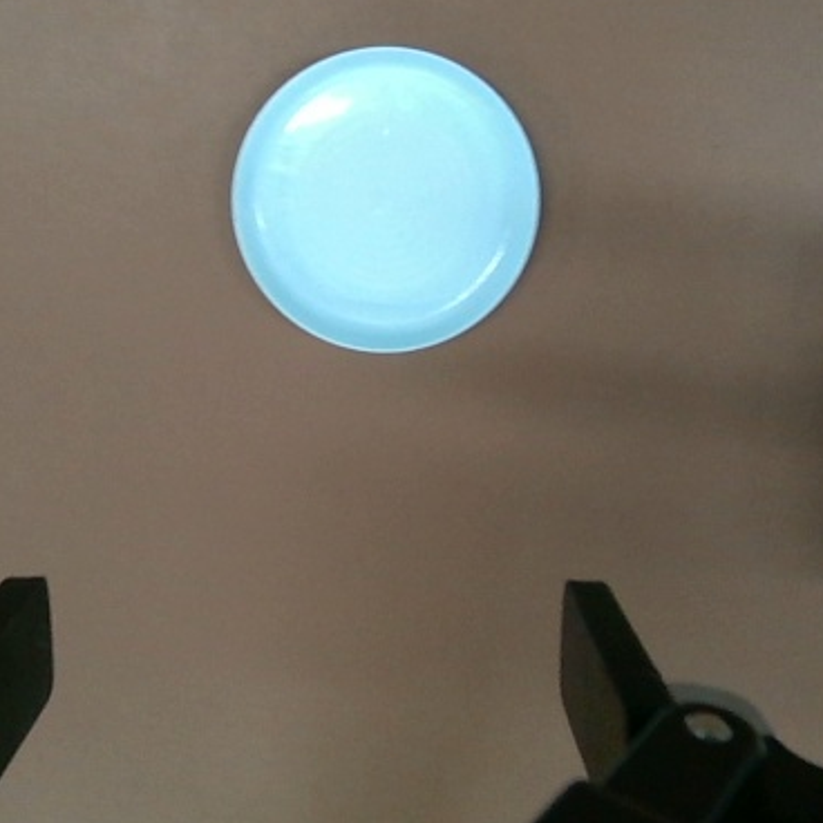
**lateral delta fingertips to the light blue plate @ (x=385, y=171)
Use inches. Reply in plain English.**
Probably 1.0 in to the right.

**how far in front of the tool tip is the light blue plate @ (x=385, y=171), along the approach
Use inches. Reply in plain English.**
Looks like 15.1 in.

